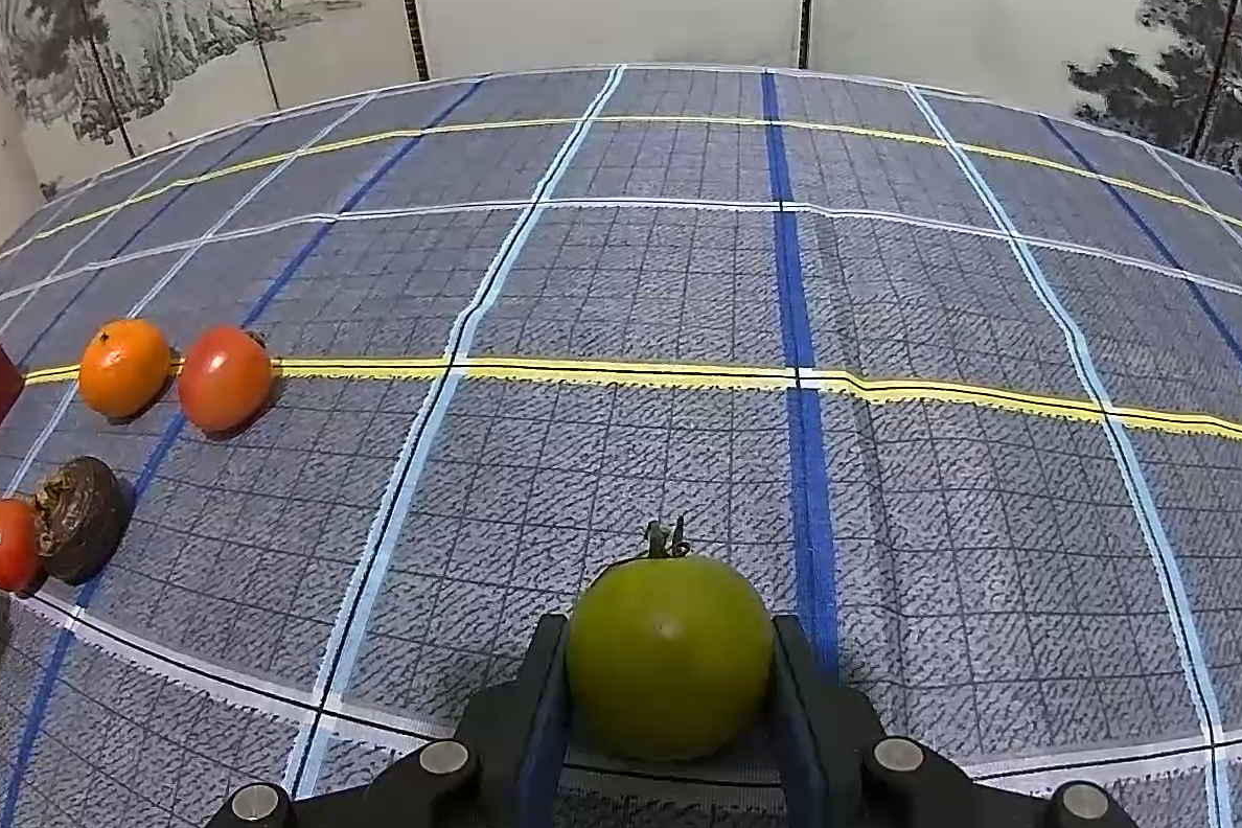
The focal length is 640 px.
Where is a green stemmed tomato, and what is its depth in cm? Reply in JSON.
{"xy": [671, 660], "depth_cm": 9.5}
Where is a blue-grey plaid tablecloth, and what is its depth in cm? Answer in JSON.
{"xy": [985, 492], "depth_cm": 14.8}
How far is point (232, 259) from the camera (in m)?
0.25
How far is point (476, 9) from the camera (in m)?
0.62
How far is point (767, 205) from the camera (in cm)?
24.4
